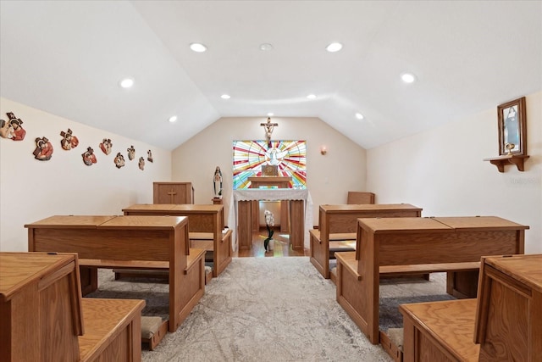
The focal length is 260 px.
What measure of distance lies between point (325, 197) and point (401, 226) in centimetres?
444

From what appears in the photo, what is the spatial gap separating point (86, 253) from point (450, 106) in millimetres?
3895

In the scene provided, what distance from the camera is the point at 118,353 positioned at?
3.91 feet

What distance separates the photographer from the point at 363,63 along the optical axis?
3027 mm

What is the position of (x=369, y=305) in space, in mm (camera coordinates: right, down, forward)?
(651, 822, 1684)

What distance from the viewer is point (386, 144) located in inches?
201

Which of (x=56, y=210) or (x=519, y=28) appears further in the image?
(x=56, y=210)

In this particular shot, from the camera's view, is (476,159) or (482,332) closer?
(482,332)

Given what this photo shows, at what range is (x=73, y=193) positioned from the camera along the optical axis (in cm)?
298

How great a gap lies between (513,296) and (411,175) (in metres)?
3.77

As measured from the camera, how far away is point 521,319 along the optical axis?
74 cm

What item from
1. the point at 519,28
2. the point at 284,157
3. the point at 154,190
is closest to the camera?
the point at 519,28

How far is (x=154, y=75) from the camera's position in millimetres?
3053

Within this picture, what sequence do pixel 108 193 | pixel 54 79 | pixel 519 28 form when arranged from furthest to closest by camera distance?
1. pixel 108 193
2. pixel 54 79
3. pixel 519 28

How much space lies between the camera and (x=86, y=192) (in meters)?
3.21

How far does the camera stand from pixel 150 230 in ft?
5.91

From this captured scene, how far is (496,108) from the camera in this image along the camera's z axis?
101 inches

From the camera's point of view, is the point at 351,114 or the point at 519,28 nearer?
the point at 519,28

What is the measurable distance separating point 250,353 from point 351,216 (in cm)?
184

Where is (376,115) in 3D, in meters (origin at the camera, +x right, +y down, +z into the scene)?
(1.75, -1.08, 4.23)

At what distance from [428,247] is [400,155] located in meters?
3.19

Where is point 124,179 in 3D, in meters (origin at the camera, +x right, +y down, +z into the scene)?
(-2.33, -0.03, 4.05)

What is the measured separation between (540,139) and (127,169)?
16.5 ft
